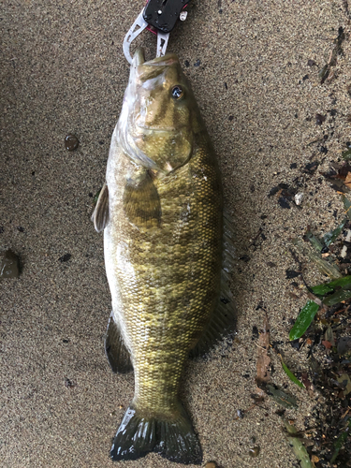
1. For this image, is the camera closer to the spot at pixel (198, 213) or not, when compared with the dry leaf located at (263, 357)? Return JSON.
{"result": true}
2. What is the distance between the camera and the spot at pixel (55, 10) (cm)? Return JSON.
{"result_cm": 33.0}
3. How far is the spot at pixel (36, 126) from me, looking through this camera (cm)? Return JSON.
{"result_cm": 34.0}
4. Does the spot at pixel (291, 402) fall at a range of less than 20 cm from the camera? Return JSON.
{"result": false}
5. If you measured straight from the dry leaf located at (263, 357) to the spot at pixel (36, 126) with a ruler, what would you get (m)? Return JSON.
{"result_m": 0.316}
